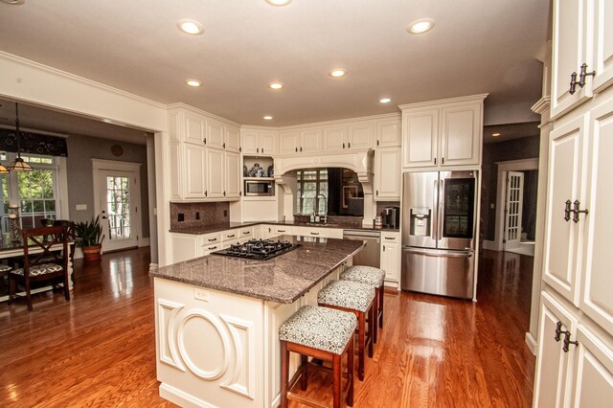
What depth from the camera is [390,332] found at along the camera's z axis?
8.89 feet

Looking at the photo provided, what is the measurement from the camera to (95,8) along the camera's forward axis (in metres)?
1.76

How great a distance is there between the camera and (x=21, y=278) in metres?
3.29

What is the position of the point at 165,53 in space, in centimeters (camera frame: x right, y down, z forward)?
(-122, -130, 233)

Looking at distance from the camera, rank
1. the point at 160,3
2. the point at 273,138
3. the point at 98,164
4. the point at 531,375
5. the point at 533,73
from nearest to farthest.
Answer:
the point at 160,3 → the point at 531,375 → the point at 533,73 → the point at 273,138 → the point at 98,164

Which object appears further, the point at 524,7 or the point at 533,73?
the point at 533,73

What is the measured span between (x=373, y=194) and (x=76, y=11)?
3893 millimetres

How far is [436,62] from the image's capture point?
2.48 meters

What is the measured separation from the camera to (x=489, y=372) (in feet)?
6.90

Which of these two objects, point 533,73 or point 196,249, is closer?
point 533,73

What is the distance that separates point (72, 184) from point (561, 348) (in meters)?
7.60

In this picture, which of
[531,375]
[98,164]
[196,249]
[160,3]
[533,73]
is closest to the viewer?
[160,3]

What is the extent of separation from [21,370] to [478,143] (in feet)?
16.4

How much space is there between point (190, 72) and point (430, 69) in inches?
93.2

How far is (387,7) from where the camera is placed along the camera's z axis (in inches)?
68.7

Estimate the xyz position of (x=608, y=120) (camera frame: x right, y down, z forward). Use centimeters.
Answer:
(100, -28, 89)

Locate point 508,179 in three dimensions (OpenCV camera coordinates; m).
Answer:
(4.75, -0.58, 6.36)

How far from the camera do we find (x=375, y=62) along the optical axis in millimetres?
2492

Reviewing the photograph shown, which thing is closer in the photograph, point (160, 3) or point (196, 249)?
point (160, 3)

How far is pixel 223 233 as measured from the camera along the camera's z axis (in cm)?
409

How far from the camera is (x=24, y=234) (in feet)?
10.2

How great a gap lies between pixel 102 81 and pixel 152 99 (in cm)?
62

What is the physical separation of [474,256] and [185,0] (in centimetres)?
390
